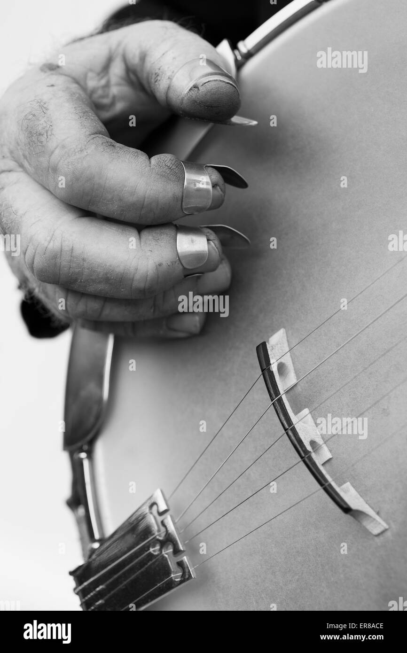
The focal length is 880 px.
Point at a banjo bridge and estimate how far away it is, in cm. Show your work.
Position in the image: (308, 431)
Edge pixels: (261, 345), (372, 532)
Apparent span = √((372 - 261)² + (532 - 345)²) = 217 px
Physical span ≈ 7.5 cm
Distance from the camera = focal length · physical span / apparent span = 880 · 7.5 / 217 = 30.4 cm
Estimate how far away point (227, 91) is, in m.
0.314
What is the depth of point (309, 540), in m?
0.301
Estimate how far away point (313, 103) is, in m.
0.321
